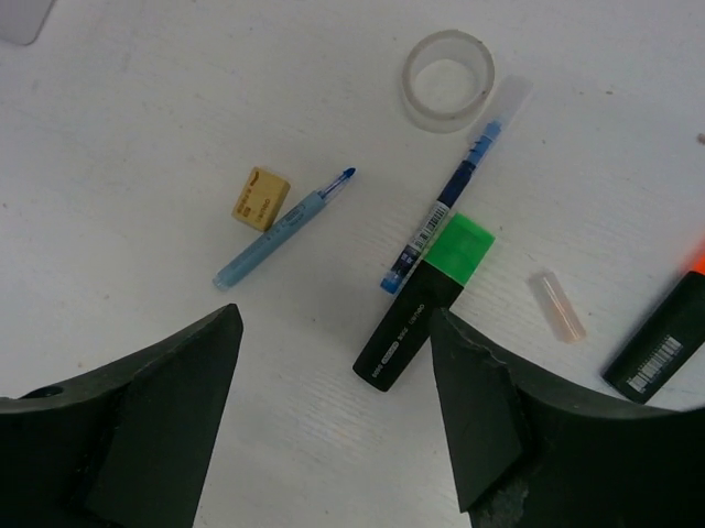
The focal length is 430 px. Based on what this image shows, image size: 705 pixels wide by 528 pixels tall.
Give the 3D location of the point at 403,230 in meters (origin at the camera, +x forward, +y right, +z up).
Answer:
(0.250, 0.029, 0.023)

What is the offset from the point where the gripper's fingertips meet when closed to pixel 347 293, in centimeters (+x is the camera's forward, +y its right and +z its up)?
(10.2, 0.3, 0.3)

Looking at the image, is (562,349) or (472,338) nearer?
(472,338)

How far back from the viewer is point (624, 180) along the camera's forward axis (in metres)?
0.238

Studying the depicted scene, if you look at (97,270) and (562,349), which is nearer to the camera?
(562,349)

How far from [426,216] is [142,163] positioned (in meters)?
0.180

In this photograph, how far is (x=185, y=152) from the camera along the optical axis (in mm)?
267

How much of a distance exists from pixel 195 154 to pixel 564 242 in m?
0.225

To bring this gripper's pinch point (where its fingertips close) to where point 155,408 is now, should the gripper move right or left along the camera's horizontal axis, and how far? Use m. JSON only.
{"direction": "left", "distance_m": 0.033}

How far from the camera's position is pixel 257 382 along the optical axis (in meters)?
0.255

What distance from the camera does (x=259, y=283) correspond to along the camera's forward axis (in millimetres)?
258

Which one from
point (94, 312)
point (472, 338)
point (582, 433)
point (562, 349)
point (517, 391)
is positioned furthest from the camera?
point (94, 312)

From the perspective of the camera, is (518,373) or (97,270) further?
(97,270)

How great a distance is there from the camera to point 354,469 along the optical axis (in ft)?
0.808

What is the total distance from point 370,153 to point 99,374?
7.87 inches

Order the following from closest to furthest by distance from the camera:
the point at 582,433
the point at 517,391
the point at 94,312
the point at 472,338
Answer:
the point at 582,433
the point at 517,391
the point at 472,338
the point at 94,312

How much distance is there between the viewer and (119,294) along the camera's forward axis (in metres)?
0.268

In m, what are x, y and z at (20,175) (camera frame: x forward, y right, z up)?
(0.279, -0.218, 0.062)

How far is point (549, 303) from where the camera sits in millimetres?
233

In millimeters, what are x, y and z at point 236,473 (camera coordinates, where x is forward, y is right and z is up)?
(254, -69, -120)

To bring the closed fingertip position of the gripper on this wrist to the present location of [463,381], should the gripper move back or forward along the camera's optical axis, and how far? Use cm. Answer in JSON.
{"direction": "back", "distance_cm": 4.2}

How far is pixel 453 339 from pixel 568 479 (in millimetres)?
60

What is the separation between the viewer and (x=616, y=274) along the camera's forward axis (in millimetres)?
236

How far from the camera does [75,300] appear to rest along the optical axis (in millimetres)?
271

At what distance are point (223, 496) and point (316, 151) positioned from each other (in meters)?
0.213

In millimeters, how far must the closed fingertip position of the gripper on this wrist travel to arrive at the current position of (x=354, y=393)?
113
